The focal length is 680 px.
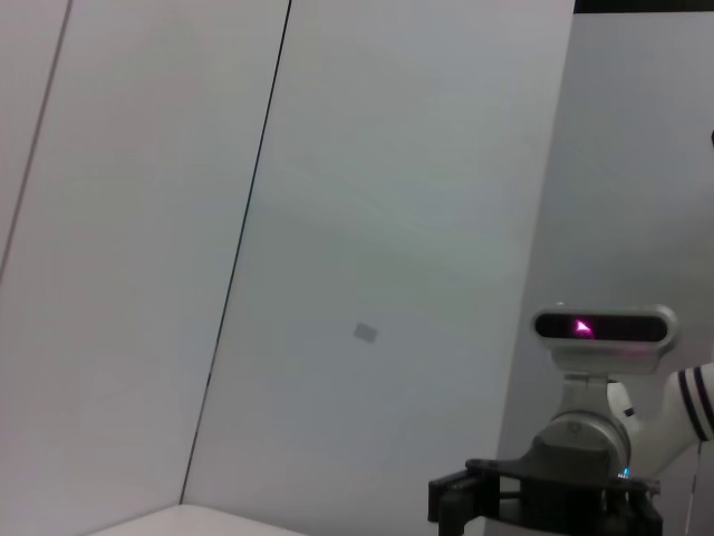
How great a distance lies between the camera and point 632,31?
4.779 ft

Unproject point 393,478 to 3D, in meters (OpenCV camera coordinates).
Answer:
(0.054, 0.259, 0.851)

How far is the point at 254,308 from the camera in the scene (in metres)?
0.89

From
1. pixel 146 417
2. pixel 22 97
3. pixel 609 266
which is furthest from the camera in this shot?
pixel 609 266

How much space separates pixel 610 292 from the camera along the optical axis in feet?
4.29

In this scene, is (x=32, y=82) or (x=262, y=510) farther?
(x=262, y=510)

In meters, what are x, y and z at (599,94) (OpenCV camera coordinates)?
(0.523, -0.370, 1.434)

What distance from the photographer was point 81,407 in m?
0.67

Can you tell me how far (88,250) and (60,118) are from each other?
13.0 centimetres

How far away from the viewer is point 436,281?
2.913 feet

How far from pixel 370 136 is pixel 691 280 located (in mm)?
720

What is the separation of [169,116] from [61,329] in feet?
0.79

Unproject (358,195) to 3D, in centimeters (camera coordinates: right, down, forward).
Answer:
(1.2, -10.1, 90.7)

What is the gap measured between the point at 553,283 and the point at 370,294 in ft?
1.95

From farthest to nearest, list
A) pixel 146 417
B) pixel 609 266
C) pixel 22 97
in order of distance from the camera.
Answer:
pixel 609 266
pixel 146 417
pixel 22 97

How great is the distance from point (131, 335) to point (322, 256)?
11.00 inches

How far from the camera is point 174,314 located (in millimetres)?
783

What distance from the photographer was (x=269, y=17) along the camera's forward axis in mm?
878

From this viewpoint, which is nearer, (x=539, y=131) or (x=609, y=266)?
(x=539, y=131)

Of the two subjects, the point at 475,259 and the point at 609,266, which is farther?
the point at 609,266

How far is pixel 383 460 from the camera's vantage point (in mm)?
855

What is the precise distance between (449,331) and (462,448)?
0.15m

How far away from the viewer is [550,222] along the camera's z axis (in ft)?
4.55
